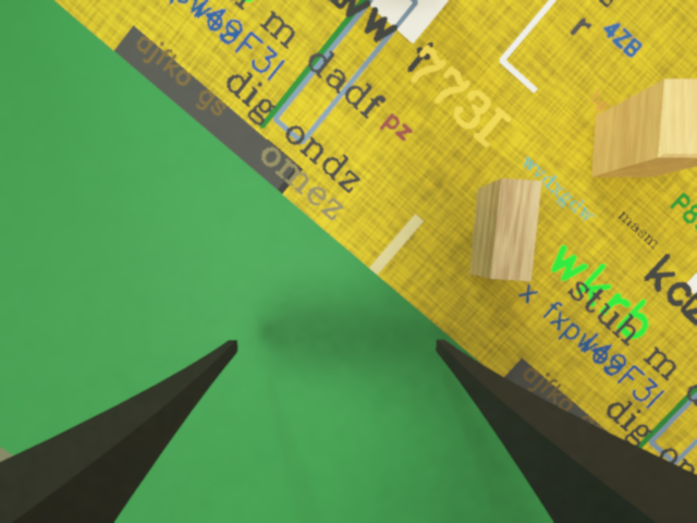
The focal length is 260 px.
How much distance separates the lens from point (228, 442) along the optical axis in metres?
0.171

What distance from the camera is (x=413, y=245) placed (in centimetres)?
16.2

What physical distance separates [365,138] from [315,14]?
7.8cm

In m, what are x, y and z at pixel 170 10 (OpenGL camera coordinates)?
(-0.106, 0.149, -0.155)

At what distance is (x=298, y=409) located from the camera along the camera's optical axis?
0.169 m

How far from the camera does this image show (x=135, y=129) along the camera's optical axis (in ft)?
0.524

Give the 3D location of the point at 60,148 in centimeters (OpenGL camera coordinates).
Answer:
(-17.7, 6.9, -16.1)

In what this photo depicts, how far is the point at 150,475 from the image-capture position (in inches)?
6.79

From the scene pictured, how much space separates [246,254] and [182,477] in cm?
15.4

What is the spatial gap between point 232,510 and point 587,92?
0.345m

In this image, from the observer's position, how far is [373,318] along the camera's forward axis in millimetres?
165

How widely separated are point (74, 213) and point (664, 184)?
0.363 metres

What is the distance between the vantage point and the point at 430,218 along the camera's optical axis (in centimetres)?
16.1

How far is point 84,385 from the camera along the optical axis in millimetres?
169
